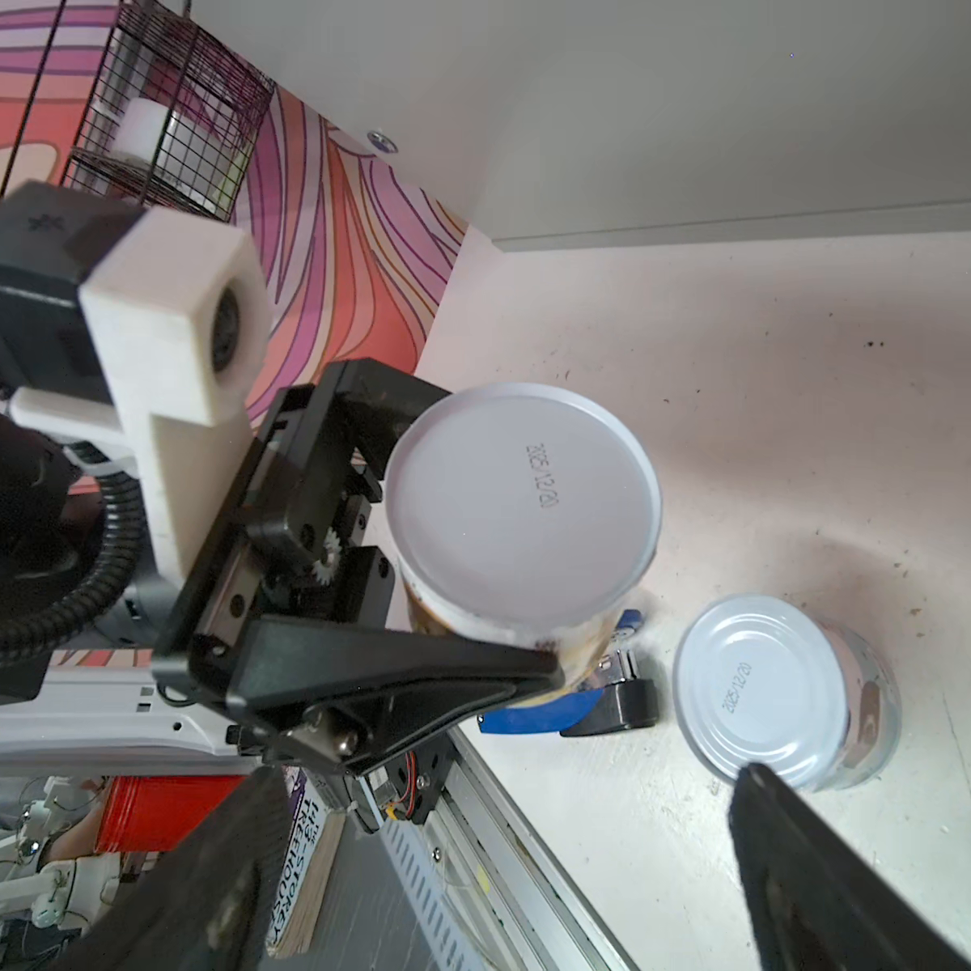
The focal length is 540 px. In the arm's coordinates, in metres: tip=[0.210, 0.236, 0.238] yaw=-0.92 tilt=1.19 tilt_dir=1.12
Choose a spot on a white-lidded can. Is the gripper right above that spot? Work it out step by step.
White-lidded can: at (520, 483)
Going straight down, the gripper lands at: (908, 798)
Gap right in the picture: about -0.015 m
Gap up in the picture: about 0.072 m
Picture right, in the arm's axes = (cos(yaw), sin(yaw)) = (cos(-0.92), sin(-0.92)) = (0.606, -0.796)
Picture up, in the arm's axes = (-sin(yaw), cos(yaw)) = (0.796, 0.606)
Move = gap right * picture right + gap up * picture up = -0.015 * (0.606, -0.796) + 0.072 * (0.796, 0.606) = (0.048, 0.056) m
Goal = tip + move = (0.210, 0.236) + (0.048, 0.056) = (0.258, 0.292) m
Distance to move = sqrt(0.048^2 + 0.056^2) = 0.074 m
Lined up (within 0.02 m)? 0.074 >= 0.02, so no
